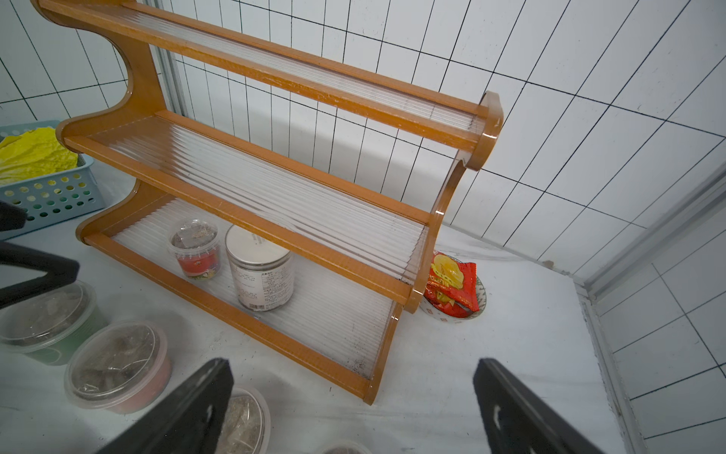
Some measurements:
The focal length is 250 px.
- less depth (point (606, 130) vs point (179, 101)): Point (606, 130).
- less depth (point (577, 215) vs point (582, 125)): Point (582, 125).
- less depth (point (375, 329) vs point (542, 180)): Point (375, 329).
